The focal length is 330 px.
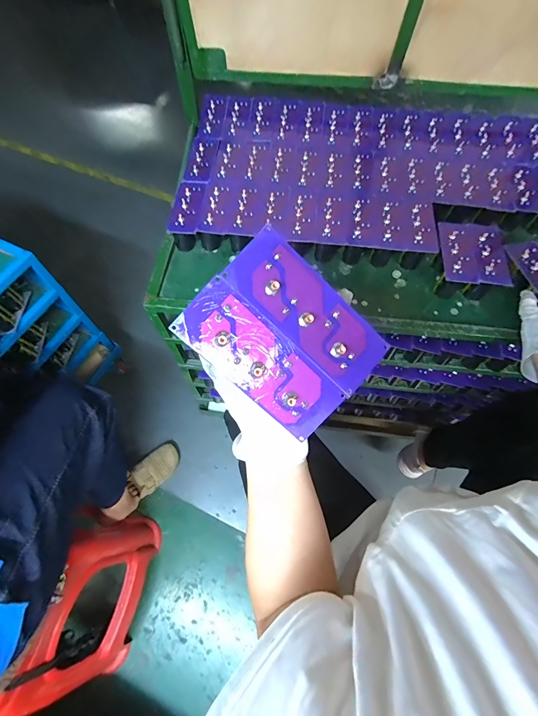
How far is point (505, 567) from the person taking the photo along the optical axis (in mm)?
199

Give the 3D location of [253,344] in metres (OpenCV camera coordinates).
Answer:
(-0.012, -0.010, 0.250)

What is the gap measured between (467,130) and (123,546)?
1.305 meters

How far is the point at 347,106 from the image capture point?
0.732 meters

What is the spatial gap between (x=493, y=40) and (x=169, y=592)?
1.582m

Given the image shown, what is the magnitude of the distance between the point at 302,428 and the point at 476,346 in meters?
0.491

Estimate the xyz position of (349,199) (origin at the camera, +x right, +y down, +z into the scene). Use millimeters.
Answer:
(155, -305, 632)

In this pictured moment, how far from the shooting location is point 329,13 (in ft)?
1.929

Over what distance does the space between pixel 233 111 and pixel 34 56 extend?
214.9 centimetres

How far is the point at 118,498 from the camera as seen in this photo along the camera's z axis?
2.973ft

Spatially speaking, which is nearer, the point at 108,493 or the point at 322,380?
the point at 322,380

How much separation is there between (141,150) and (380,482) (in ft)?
8.723

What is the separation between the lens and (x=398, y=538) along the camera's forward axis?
0.253 m

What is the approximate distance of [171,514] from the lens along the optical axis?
1045mm

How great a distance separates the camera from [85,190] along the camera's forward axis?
1674 mm

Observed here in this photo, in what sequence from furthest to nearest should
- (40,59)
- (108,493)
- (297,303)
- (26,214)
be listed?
(40,59) > (26,214) > (108,493) > (297,303)

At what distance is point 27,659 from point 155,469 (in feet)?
1.713

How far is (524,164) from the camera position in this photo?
0.690 meters

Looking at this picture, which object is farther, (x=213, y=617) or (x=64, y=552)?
(x=213, y=617)

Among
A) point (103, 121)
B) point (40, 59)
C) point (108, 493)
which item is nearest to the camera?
point (108, 493)

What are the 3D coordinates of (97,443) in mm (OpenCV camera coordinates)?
(-373, 185, 713)

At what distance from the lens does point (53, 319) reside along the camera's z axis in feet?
3.241

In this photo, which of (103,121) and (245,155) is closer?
(245,155)
